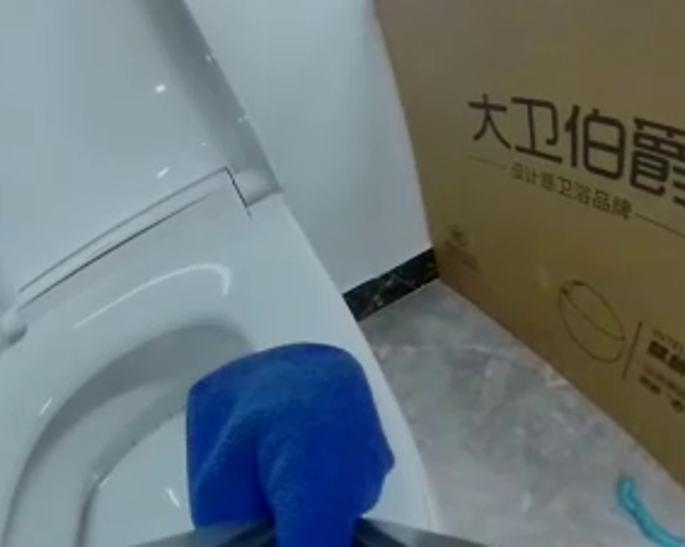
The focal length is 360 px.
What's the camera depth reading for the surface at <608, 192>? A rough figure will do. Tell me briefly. The depth of the surface at <608, 192> is 0.37 m.
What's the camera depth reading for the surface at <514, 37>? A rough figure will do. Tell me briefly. The depth of the surface at <514, 37> is 0.39 m.
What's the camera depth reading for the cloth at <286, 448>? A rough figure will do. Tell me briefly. The depth of the cloth at <286, 448> is 0.10 m.
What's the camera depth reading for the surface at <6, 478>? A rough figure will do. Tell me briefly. The depth of the surface at <6, 478> is 0.18 m.
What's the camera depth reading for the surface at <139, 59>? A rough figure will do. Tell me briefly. The depth of the surface at <139, 59> is 0.35 m.
